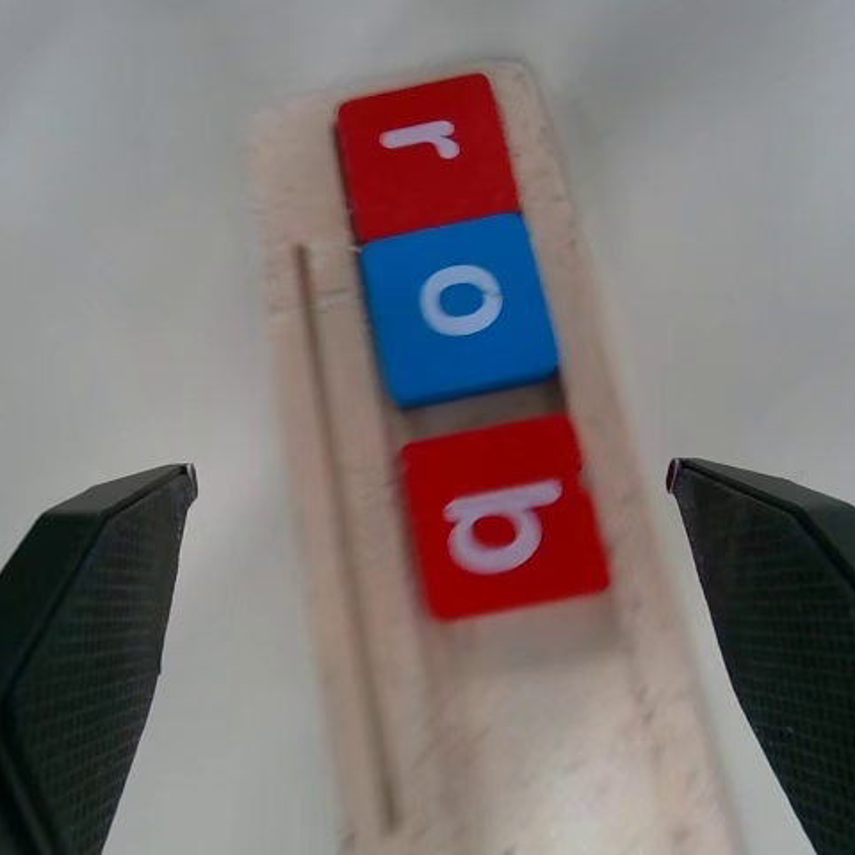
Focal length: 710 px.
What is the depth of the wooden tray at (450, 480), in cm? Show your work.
True span ≈ 5.9 cm
Opposite edges: (296, 502), (633, 455)
Span in pixels = √((633 − 296)² + (502 − 455)²) = 340 px
Depth = focal length × true span ÷ span in pixels = 710 × 5.9 ÷ 340 = 12.3 cm
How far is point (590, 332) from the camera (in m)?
0.128
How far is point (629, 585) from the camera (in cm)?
11.7
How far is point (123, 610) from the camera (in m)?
0.076
